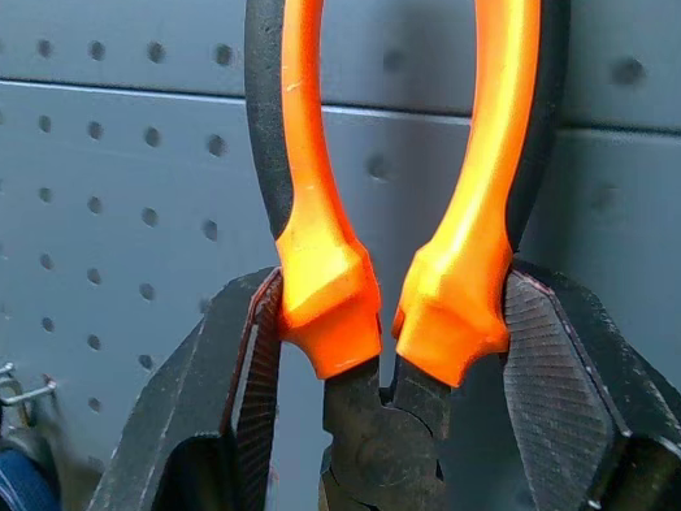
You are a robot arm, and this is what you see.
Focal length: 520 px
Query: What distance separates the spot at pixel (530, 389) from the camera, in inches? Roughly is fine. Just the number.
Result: 3
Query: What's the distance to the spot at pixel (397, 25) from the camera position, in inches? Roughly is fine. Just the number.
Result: 5
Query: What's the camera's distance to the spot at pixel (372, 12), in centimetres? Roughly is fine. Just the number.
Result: 13
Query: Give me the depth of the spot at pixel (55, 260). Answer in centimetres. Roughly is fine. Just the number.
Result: 20
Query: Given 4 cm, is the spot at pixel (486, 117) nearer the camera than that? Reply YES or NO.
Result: NO
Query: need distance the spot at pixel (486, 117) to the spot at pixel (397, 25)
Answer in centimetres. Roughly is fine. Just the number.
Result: 6
